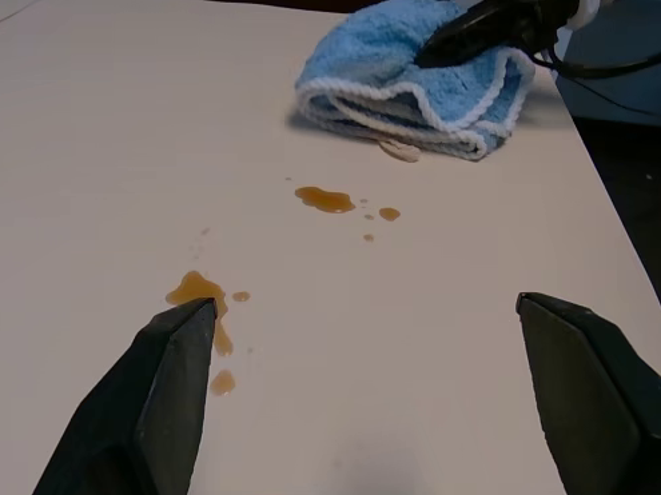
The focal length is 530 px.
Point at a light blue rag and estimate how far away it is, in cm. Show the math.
Pixel: (361, 87)
Endpoints: (314, 51), (525, 93)
Apparent size = sqrt((525 - 314)**2 + (93 - 51)**2) = 215 px
Real size ~ 17.7 cm
Depth = focal length * real size / apparent size = 530 * 17.7 / 215 = 43.6 cm
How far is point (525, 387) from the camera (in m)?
0.239
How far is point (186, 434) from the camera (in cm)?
10.0
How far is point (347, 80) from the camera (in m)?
0.403
